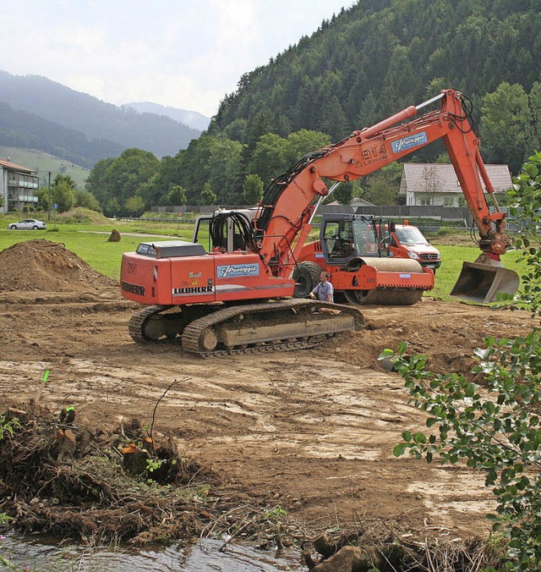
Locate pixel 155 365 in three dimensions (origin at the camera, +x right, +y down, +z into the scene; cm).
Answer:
(-188, 129, 1279)

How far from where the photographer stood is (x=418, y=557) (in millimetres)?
5746

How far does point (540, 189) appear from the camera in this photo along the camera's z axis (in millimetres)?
4082

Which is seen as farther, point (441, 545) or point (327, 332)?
point (327, 332)

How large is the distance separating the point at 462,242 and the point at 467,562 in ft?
150

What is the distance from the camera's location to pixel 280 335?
14.2 meters

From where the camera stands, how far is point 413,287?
19.2m

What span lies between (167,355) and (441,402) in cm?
992

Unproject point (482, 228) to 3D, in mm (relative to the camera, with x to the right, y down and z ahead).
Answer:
(5140, -1385, 18953)

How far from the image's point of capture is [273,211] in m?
15.2

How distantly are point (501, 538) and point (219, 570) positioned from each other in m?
2.12

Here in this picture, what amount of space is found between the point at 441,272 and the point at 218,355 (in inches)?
687

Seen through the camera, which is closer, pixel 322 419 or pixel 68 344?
pixel 322 419

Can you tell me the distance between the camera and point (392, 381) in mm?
11820

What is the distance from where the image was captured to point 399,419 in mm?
9648

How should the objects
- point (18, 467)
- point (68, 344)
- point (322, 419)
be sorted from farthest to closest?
point (68, 344) > point (322, 419) > point (18, 467)

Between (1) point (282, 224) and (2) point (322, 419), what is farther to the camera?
(1) point (282, 224)

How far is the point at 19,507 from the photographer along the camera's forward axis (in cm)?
676

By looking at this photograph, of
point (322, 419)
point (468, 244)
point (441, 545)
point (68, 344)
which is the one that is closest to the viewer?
point (441, 545)

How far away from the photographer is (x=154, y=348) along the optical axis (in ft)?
46.9

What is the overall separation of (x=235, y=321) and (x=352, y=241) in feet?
22.4

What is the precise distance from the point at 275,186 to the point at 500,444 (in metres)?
11.8

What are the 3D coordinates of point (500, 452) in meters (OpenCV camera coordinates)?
(1.18, 0.85, 4.01)
